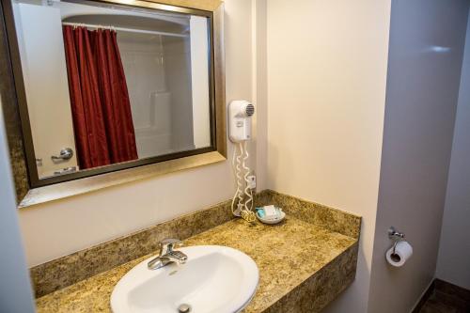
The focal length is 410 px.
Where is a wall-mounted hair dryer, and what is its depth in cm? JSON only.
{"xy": [241, 157], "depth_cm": 71.9}
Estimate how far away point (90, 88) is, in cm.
53.0
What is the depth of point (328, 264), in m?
0.586
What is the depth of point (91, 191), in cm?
53.5
